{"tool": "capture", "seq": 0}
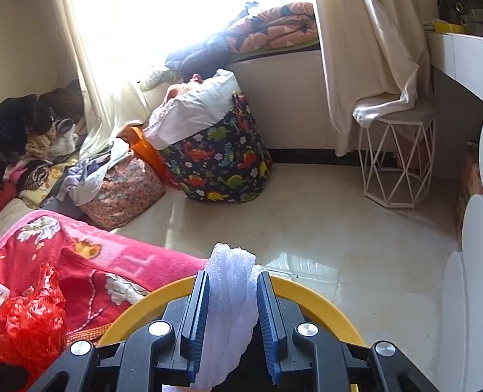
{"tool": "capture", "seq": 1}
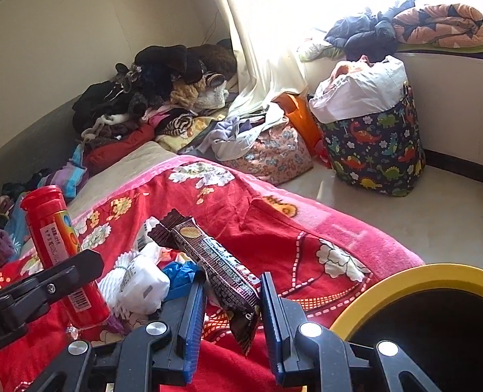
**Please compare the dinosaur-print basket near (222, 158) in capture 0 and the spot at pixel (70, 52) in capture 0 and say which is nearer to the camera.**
the dinosaur-print basket near (222, 158) in capture 0

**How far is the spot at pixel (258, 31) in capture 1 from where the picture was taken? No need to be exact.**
~5 feet

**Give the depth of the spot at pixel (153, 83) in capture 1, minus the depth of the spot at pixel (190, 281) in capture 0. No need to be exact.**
4 feet

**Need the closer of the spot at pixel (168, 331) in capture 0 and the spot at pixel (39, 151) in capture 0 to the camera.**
the spot at pixel (168, 331) in capture 0

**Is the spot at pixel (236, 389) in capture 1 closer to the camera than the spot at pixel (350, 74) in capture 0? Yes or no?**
yes

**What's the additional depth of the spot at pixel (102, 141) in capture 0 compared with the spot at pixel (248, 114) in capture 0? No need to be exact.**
~1 foot

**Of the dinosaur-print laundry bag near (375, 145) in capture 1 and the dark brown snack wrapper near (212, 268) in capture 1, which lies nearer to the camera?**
the dark brown snack wrapper

